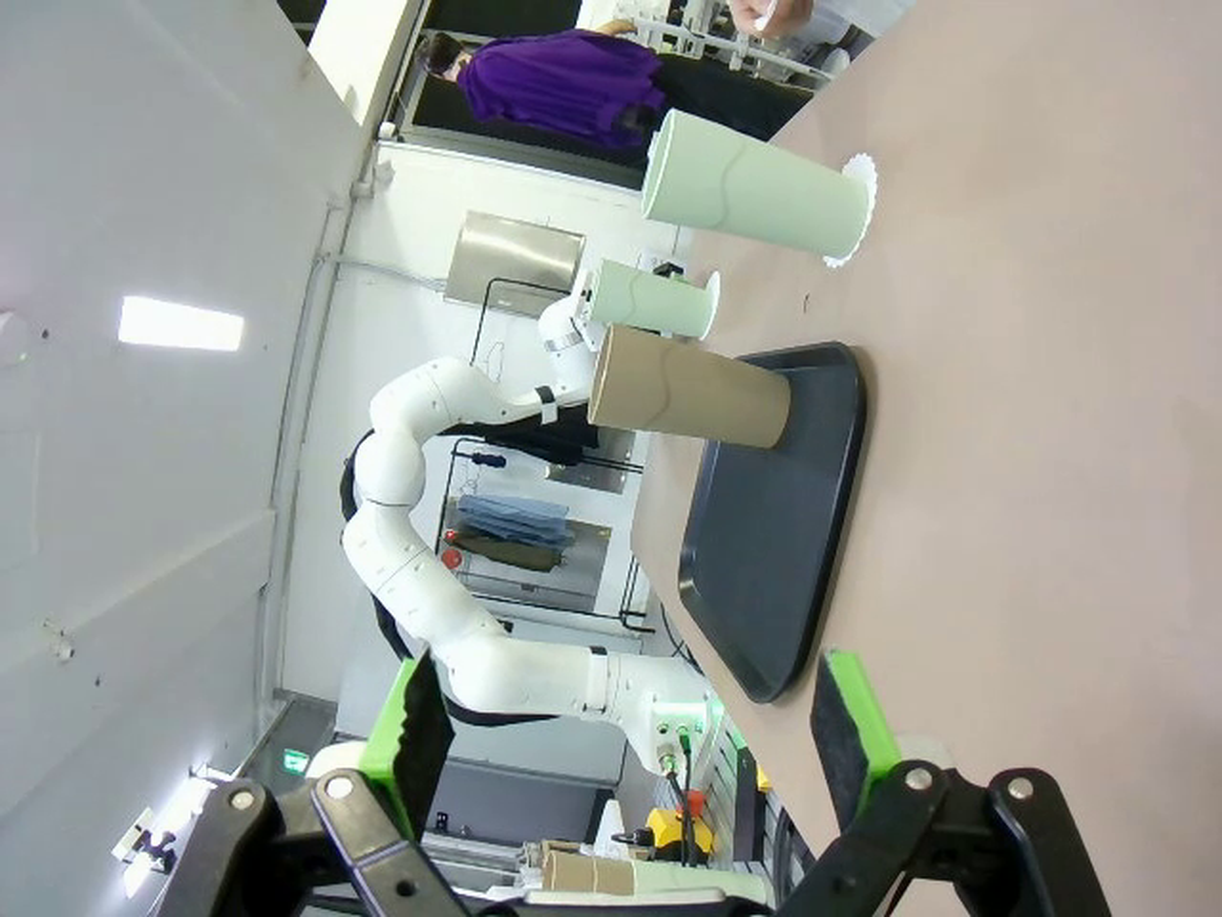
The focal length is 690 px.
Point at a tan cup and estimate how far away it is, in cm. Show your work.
Position in the image: (655, 383)
Edges: (597, 372), (788, 412)
Size in pixels = sqrt((788 - 597)^2 + (412 - 372)^2) = 195 px
True size ≈ 16.1 cm
Depth = focal length * true size / size in pixels = 690 * 16.1 / 195 = 57.0 cm
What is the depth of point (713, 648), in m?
0.62
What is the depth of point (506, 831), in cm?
457.4
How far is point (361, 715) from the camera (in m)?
4.18
